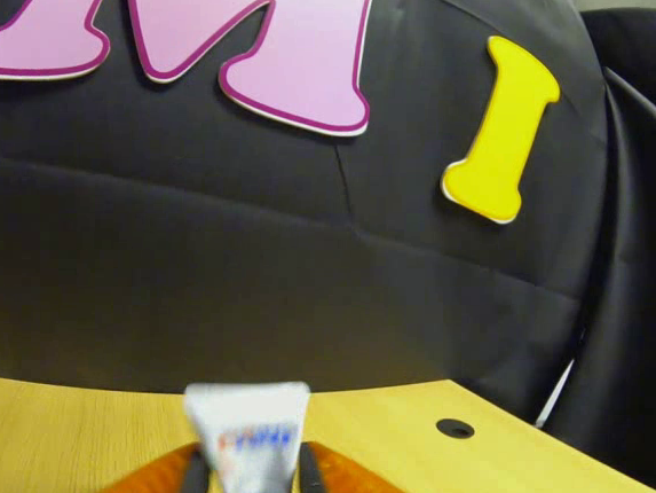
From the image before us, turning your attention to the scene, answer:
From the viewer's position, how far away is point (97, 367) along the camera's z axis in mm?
295

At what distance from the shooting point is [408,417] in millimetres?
415

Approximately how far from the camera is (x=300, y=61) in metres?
0.301

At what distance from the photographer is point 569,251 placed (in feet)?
2.098

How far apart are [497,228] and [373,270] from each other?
233 millimetres

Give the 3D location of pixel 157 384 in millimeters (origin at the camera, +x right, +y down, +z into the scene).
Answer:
(-179, 166, 333)

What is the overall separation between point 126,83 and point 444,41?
0.373m

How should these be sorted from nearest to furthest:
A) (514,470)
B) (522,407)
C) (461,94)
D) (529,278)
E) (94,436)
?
(94,436)
(514,470)
(461,94)
(529,278)
(522,407)

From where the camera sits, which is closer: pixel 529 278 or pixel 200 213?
pixel 200 213

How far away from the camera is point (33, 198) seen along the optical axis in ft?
0.739

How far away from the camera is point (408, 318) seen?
46.0cm

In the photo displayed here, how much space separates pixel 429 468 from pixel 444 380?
0.859 ft

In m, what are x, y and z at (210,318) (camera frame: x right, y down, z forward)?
(-0.112, 0.077, 0.330)

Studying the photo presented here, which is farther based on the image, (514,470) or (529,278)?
(529,278)

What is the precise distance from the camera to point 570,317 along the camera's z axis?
2.239 feet

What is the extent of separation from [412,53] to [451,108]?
0.090 metres

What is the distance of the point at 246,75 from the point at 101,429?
1.259 feet

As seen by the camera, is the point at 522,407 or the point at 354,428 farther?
the point at 522,407

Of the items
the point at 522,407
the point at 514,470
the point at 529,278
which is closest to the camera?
the point at 514,470

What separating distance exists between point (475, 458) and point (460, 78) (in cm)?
52.4

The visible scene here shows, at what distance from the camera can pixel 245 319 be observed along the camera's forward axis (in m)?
0.348

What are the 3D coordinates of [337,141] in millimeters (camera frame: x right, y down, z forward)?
(12, -116, 346)

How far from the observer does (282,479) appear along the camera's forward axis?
0.102 m
